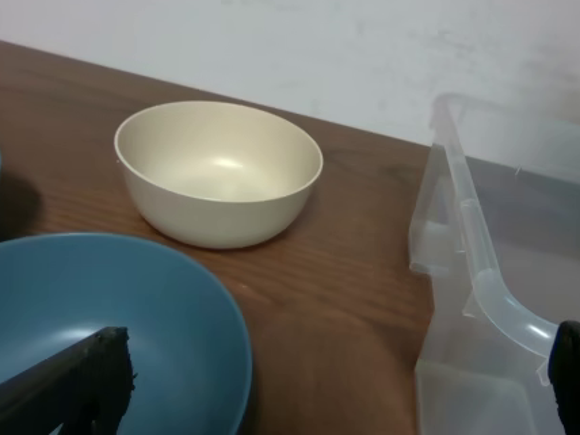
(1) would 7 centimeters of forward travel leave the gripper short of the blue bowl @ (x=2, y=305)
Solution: yep
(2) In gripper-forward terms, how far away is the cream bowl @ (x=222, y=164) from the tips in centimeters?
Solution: around 33.4 centimeters
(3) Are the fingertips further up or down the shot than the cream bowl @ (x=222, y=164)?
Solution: down
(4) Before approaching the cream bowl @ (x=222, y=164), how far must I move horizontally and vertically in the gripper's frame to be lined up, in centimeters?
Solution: left 10.9 centimeters, down 9.6 centimeters
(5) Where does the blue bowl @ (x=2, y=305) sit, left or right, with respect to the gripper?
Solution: left
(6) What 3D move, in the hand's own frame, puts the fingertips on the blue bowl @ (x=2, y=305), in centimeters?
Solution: left 18.2 centimeters, down 9.0 centimeters, forward 11.7 centimeters
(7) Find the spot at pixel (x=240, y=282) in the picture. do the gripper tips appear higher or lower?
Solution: lower
